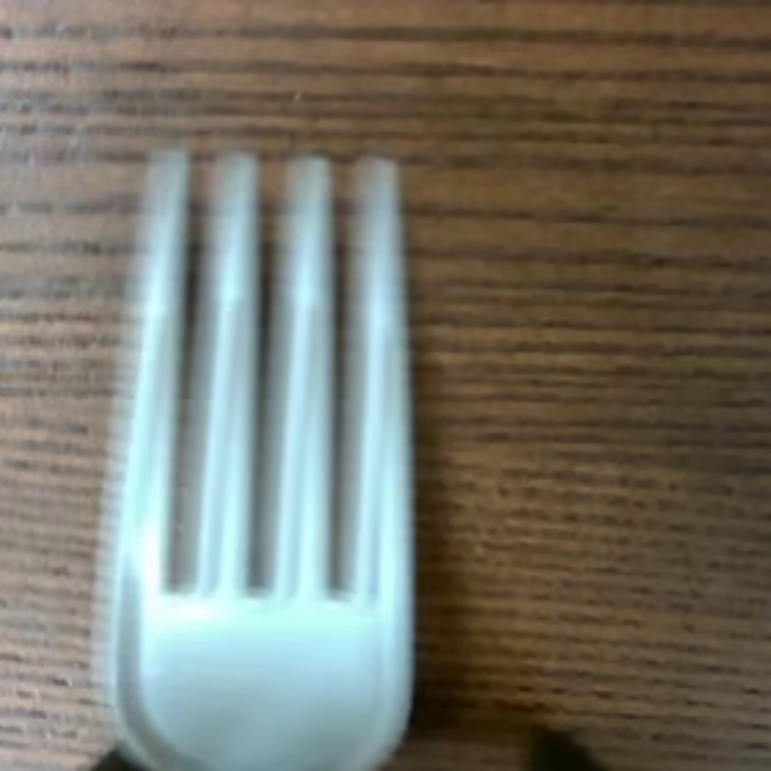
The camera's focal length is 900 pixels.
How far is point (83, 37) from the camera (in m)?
0.078
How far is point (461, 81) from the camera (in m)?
0.078
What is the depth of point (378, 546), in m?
0.085
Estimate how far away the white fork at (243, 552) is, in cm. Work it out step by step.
Physical size ≈ 2.9 cm
Endpoints: (114, 552), (411, 552)
Size in pixels = 411 - 114 = 297 px
Depth = focal length × physical size / size in pixels = 900 × 2.9 / 297 = 8.8 cm
